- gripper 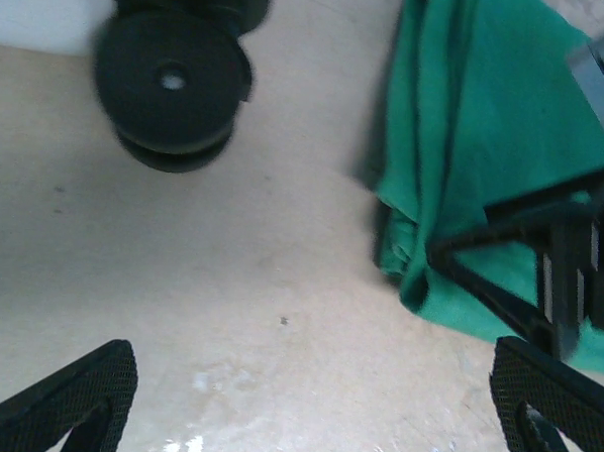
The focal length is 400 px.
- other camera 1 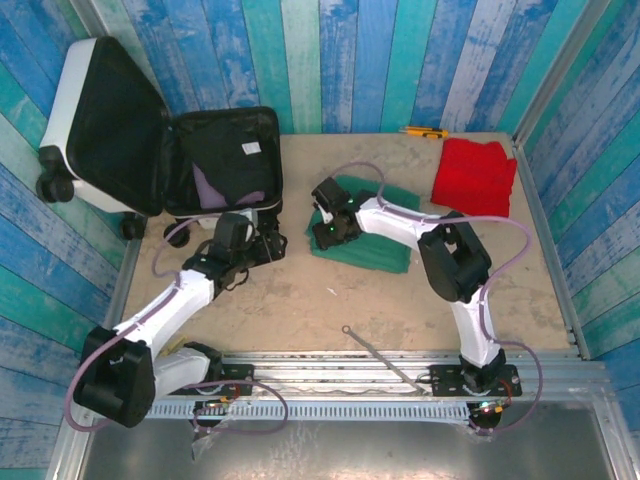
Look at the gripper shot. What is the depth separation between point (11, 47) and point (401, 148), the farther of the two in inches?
2.2 in

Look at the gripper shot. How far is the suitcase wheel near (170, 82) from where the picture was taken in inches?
6.1 in

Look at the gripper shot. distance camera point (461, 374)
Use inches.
9.7 in

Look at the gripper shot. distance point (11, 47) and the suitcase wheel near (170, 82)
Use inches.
3.0 in

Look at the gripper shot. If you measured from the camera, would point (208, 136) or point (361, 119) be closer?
point (208, 136)

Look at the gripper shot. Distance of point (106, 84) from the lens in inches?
5.8 in

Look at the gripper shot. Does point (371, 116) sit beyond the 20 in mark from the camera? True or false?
false

